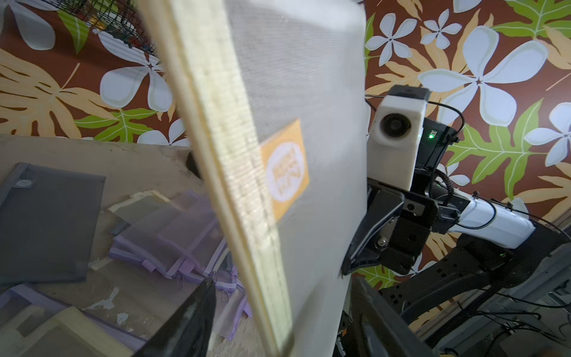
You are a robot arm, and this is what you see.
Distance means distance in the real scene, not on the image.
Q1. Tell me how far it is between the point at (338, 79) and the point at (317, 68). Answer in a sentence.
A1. The distance separating the point at (338, 79) and the point at (317, 68) is roughly 0.023 metres.

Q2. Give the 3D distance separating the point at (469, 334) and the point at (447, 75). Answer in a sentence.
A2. The segment joining the point at (469, 334) and the point at (447, 75) has a length of 0.744 metres.

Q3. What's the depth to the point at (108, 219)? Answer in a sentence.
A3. The distance from the camera to the point at (108, 219) is 0.378 metres.

